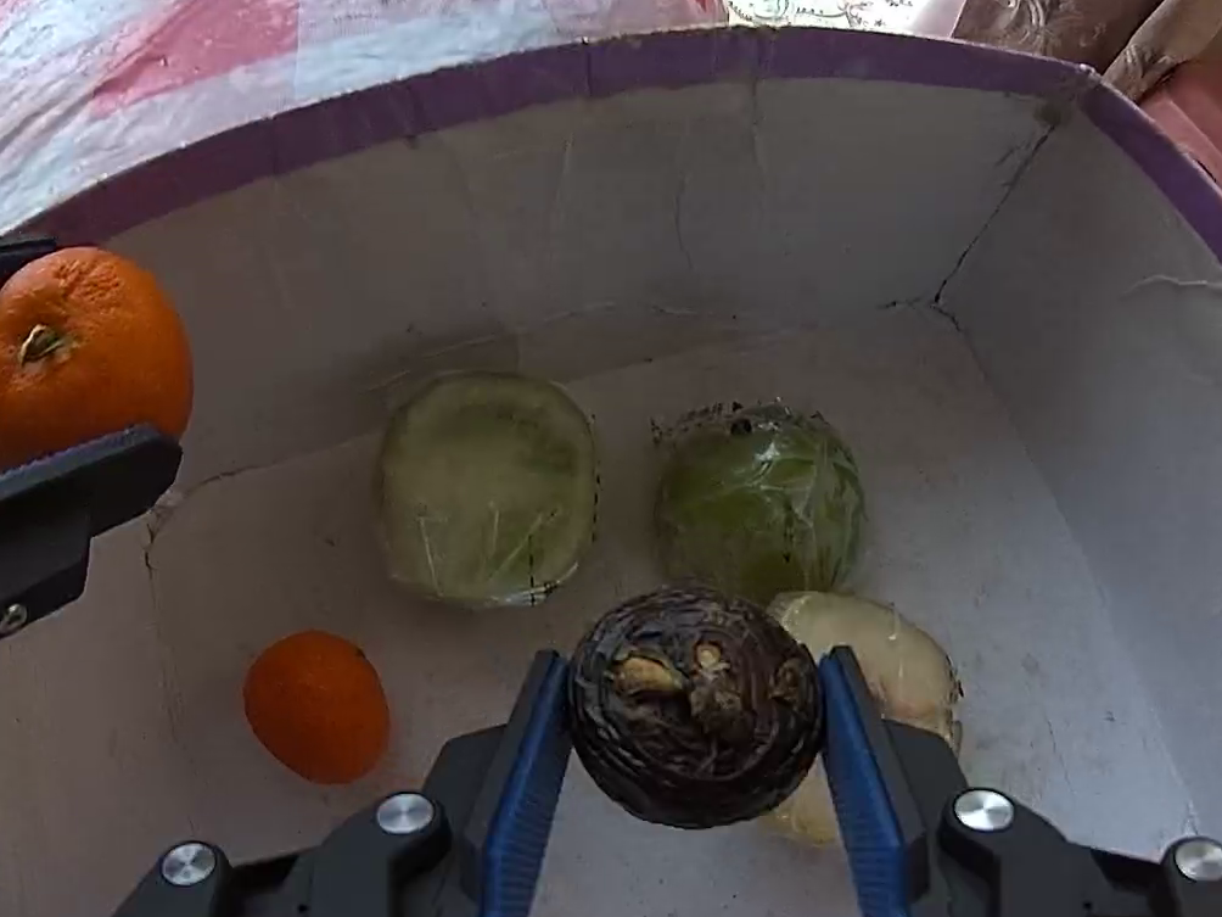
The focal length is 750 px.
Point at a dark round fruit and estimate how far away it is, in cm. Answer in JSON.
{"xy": [694, 703], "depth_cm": 10.2}
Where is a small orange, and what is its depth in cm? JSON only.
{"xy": [318, 706], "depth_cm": 14.9}
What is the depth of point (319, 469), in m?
0.206
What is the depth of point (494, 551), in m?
0.174
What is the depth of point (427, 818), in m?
0.076
